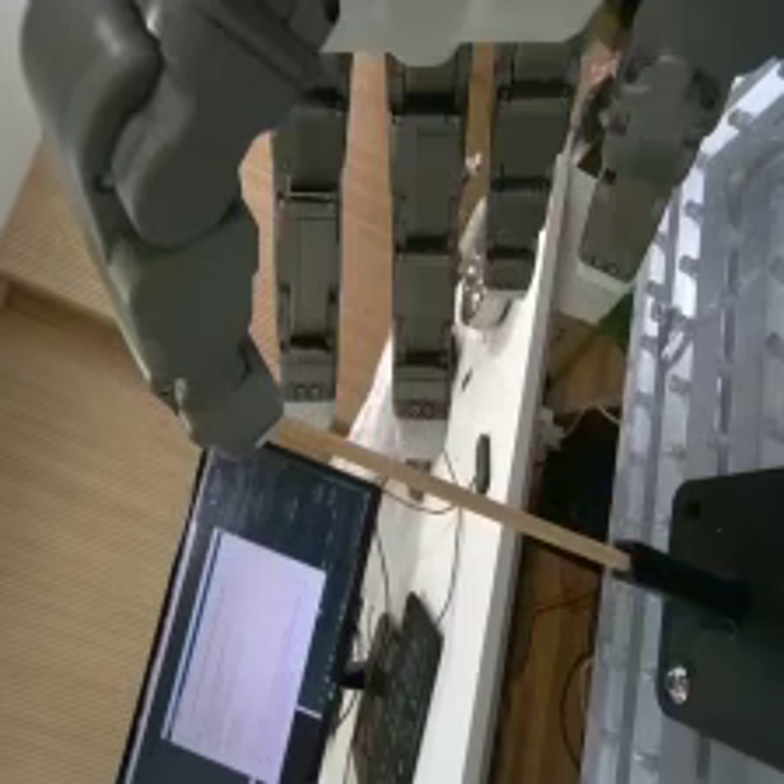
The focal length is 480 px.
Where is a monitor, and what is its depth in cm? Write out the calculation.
Pixel: (250, 652)
Endpoints: (167, 606), (349, 654)
Size in pixels = √((349 - 167)² + (654 - 606)²) = 188 px
Real size ≈ 32.6 cm
Depth = focal length · real size / size in pixels = 480 · 32.6 / 188 = 83.2 cm
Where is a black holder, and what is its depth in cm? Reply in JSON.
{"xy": [722, 572], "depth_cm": 17.2}
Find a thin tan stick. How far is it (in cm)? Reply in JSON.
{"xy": [610, 558], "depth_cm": 16.7}
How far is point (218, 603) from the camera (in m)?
0.834
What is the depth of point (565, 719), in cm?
145.3
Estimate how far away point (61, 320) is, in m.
2.500
